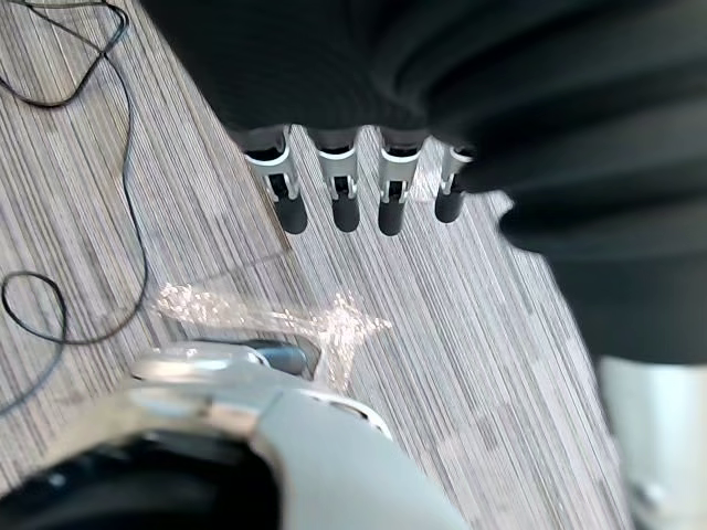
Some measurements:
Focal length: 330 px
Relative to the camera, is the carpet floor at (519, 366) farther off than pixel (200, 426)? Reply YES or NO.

YES

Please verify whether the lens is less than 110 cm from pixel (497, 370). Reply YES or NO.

YES

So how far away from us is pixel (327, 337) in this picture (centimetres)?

approx. 59.8 cm

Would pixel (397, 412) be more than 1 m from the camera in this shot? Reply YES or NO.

NO

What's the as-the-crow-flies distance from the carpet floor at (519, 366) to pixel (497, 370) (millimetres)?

approx. 51 mm

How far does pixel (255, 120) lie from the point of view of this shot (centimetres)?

approx. 7.2 cm

